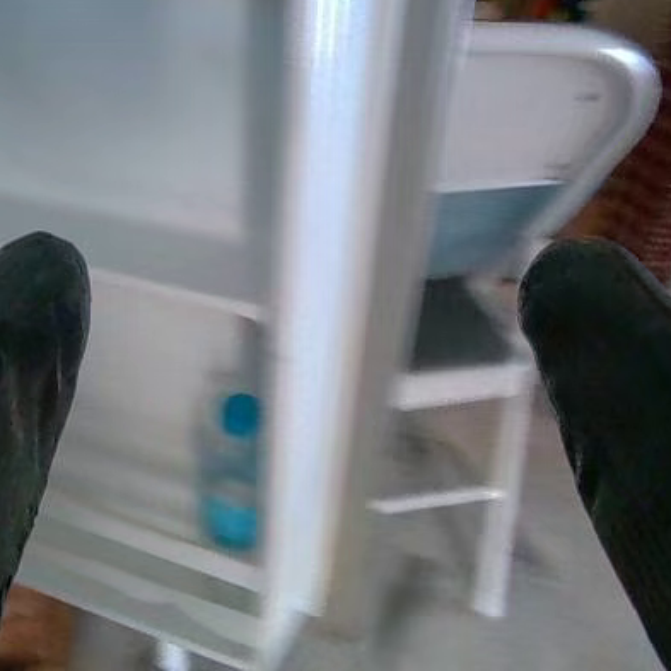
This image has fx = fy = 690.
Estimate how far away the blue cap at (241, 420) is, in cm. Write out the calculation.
Actual size ≈ 2.8 cm
Endpoints: (241, 393), (241, 436)
Apparent size = 436 - 393 = 43 px
Depth = focal length × actual size / apparent size = 690 × 2.8 / 43 = 44.9 cm
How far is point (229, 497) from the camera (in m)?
0.477
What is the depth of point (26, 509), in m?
0.078
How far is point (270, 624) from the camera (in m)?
0.486
